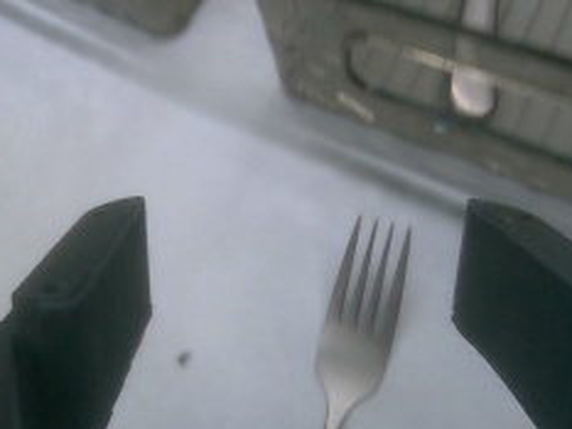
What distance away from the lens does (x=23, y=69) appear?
23.6 centimetres

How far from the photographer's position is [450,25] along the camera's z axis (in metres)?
0.13

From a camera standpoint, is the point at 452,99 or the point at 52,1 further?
the point at 52,1

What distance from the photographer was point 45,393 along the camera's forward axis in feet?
0.22

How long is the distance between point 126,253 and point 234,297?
11.5 cm

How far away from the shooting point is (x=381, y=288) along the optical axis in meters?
0.19

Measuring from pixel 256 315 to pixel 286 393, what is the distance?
2.9 cm

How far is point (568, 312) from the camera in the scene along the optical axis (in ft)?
0.24

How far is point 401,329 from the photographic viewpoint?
0.19 m

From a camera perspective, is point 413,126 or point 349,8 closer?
point 349,8

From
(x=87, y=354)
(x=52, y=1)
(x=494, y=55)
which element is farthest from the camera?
(x=52, y=1)

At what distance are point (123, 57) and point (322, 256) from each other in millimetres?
125

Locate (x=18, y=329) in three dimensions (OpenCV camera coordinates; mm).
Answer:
(-34, 15, 66)

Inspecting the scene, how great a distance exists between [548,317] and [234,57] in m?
0.18

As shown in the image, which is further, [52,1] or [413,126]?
[52,1]

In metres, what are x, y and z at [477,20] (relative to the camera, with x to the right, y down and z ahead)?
(0.074, -0.076, 0.210)

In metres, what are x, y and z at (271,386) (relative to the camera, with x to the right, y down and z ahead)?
(-0.005, 0.060, 0.189)

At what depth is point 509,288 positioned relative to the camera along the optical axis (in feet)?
0.29

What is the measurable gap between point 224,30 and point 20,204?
11.4 centimetres

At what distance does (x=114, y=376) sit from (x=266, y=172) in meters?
0.13

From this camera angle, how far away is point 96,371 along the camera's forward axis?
2.93 inches

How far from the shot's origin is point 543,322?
0.08 meters

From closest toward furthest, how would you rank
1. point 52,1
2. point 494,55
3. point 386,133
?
point 494,55 → point 386,133 → point 52,1
